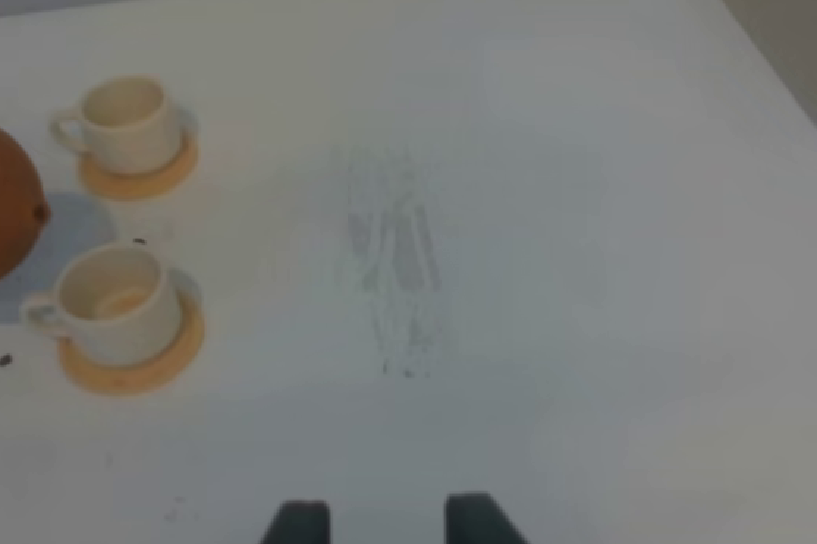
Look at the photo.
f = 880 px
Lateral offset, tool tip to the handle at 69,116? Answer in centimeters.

16.0 cm to the left

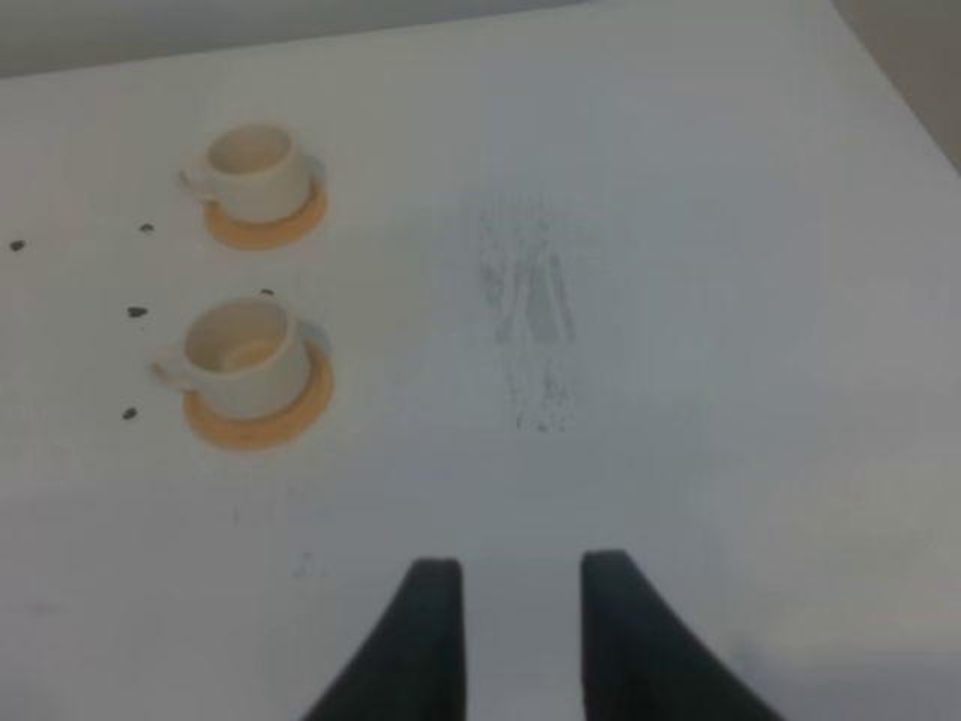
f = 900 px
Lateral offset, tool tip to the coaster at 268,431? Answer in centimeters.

10.1 cm to the left

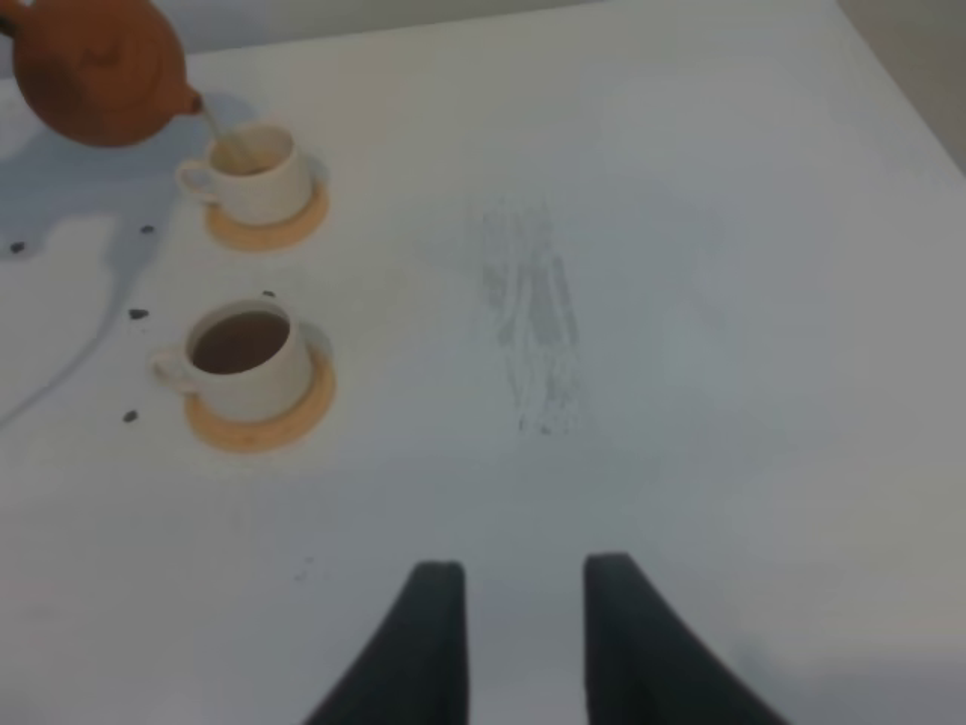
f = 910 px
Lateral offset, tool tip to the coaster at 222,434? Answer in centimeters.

12.3 cm to the left

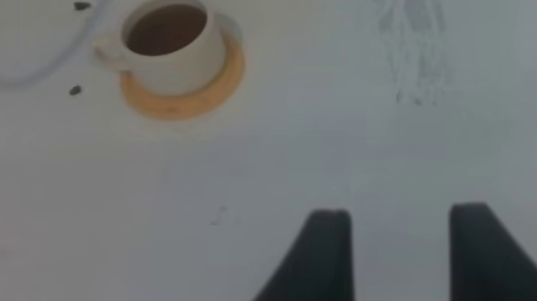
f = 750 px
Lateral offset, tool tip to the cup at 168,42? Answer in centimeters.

11.3 cm to the left

